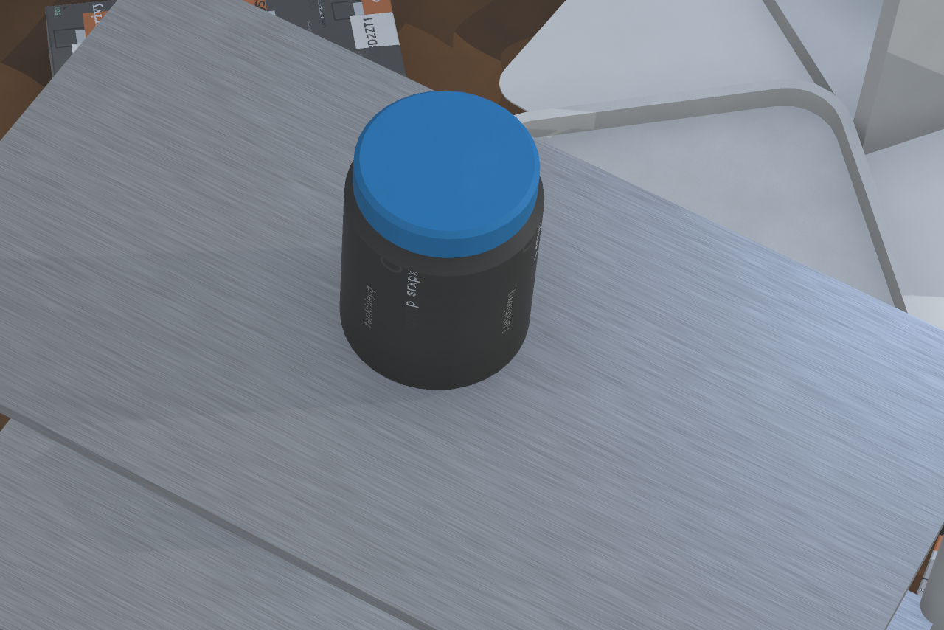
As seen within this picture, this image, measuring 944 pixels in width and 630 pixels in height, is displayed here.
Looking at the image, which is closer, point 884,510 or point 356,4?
point 884,510

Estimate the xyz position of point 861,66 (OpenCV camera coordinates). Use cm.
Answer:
(21.2, -13.5, 172.4)

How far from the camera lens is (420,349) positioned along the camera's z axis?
1139 millimetres

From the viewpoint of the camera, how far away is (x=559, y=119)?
1687 mm

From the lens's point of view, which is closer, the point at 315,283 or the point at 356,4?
the point at 315,283

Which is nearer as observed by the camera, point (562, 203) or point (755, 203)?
point (562, 203)

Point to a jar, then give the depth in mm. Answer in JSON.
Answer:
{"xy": [440, 240], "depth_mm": 1089}

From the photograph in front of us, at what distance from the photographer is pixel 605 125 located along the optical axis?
1700 millimetres

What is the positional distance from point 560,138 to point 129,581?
0.469m

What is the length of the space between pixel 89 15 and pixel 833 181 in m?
0.404

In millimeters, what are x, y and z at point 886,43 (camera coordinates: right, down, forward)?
(213, -139, 1630)

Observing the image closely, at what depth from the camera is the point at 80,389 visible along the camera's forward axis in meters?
1.158

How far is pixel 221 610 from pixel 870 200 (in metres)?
0.504

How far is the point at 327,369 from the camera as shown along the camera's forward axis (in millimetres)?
1170

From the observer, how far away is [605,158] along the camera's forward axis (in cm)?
169.0

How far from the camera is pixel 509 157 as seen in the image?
110.7 cm

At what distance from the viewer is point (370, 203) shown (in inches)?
43.08

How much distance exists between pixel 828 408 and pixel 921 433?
35 mm
